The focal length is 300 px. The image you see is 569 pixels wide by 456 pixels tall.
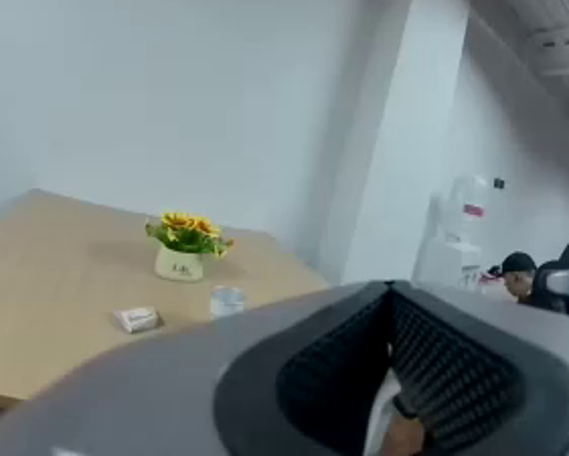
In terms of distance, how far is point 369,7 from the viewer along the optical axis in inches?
50.97

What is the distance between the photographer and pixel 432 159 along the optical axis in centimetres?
147.3

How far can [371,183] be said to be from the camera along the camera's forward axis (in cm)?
137.9

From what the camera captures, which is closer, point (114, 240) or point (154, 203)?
point (114, 240)

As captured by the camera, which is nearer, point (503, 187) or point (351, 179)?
point (351, 179)

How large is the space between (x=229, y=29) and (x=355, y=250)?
1.146 metres

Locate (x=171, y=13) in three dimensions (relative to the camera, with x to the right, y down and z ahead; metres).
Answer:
(-0.512, -0.816, 1.058)

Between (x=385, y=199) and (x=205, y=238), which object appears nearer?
(x=205, y=238)

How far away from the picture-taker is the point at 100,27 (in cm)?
99.8

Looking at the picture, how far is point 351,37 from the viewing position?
1.327 m

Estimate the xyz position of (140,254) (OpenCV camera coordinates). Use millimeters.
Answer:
(-416, 87, 926)

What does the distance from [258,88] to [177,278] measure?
2.847 feet

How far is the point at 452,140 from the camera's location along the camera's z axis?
1852 mm

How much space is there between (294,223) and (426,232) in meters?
0.885

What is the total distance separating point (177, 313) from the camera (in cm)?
69.9

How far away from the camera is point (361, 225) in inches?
56.15

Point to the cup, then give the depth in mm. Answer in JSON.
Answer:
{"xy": [225, 302], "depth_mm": 646}

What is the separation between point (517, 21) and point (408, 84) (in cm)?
169.5
